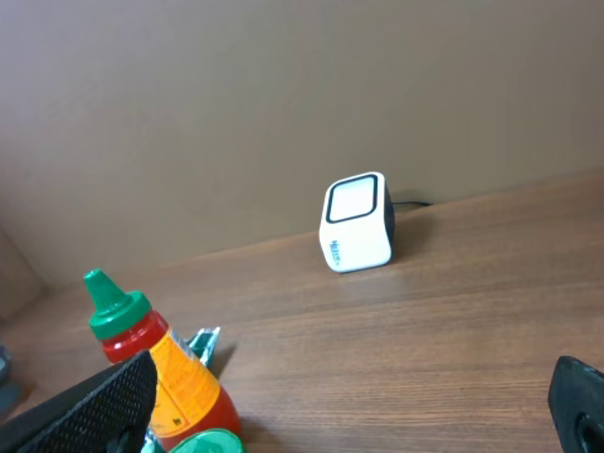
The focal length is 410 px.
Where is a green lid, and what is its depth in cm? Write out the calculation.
Position in the image: (123, 307)
Opposite edges: (90, 271), (128, 328)
Span in pixels = sqrt((128 - 90)^2 + (328 - 271)^2) = 69 px
Physical span ≈ 4.7 cm
Distance from the camera = focal length * physical span / span in pixels = 410 * 4.7 / 69 = 27.9 cm
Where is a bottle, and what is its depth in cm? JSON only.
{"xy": [194, 408], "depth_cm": 30.9}
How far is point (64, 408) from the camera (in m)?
0.066
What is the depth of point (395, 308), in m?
0.436
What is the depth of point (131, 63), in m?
0.640
